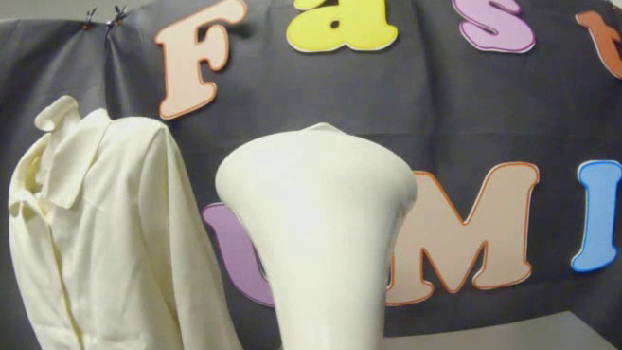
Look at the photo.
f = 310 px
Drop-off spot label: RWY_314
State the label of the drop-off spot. RWY_314
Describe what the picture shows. A cream collared garment and a smooth cream object with a wide, rounded top stand in front of a dark cloth backdrop decorated with colorful letters.
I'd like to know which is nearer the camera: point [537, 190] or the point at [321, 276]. The point at [321, 276].
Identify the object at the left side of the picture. It is a cream long-sleeved shirt with a collar.
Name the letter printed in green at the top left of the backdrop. It's peach, not green: F
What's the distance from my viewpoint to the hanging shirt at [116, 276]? Estimated at 0.253 meters.
